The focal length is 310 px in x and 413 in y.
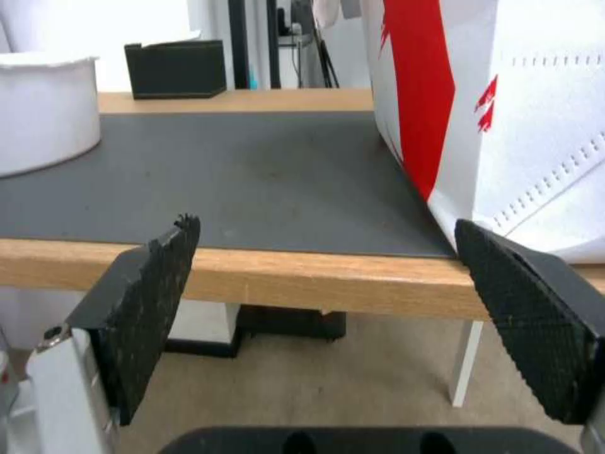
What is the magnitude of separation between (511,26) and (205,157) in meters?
0.344

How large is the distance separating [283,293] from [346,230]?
0.235 ft

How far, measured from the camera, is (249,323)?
124.0cm

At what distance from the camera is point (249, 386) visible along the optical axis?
1.092 meters

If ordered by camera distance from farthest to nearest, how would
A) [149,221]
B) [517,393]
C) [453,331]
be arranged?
[453,331]
[517,393]
[149,221]

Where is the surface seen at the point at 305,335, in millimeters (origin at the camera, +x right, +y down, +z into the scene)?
(10, 333, 1242)

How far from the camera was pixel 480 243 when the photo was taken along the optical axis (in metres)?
0.110

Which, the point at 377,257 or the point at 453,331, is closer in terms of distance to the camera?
the point at 377,257

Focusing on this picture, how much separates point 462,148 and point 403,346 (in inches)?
43.11

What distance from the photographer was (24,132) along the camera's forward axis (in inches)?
13.79

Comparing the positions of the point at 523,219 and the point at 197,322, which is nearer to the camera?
the point at 523,219

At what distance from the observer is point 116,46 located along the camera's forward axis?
849 millimetres

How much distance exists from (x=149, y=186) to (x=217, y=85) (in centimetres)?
48.8

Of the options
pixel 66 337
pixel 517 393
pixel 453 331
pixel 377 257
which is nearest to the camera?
pixel 66 337

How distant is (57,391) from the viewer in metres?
0.062

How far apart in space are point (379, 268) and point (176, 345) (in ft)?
3.798

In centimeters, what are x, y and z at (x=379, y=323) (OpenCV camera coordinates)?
(31.5, 30.6, 127.6)

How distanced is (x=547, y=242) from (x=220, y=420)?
1.029 metres

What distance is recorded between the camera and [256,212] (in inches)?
11.83

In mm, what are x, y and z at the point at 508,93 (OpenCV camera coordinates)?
(128, -62, 190)

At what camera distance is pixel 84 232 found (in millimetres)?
284

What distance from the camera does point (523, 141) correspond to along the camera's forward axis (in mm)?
198

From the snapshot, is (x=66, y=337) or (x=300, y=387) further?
(x=300, y=387)
